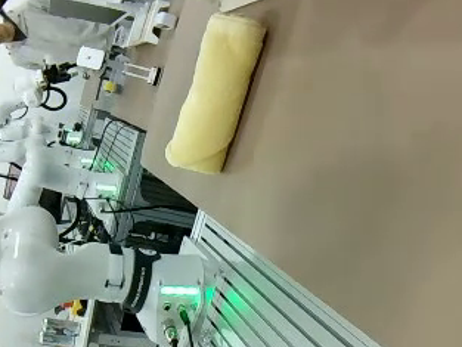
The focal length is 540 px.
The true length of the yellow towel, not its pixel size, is 8.1 in.
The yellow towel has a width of 2.7 in.
